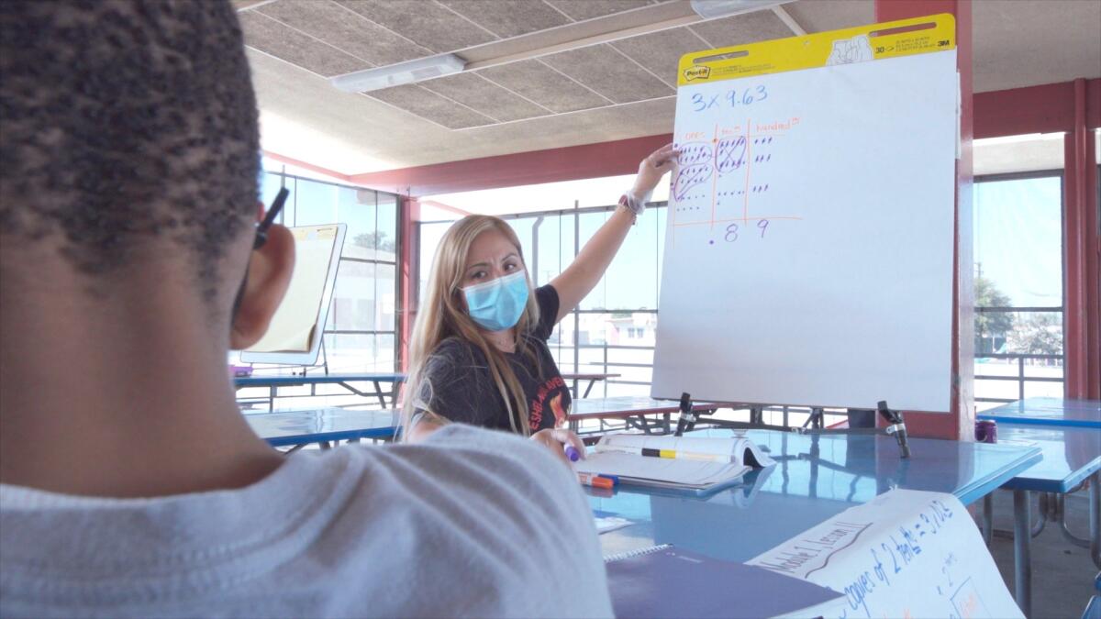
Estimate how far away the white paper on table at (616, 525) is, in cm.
108.5
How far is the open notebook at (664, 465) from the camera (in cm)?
149.8
